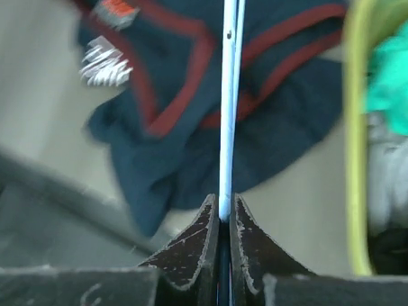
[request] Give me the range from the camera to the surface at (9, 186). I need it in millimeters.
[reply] 533 millimeters
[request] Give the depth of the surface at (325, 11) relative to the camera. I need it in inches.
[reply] 14.8 inches
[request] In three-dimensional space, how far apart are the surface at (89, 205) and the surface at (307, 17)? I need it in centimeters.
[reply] 36.2 centimeters
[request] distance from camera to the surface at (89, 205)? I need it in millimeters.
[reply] 485 millimeters
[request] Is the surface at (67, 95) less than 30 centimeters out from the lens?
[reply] no
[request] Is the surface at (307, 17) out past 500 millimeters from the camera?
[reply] no
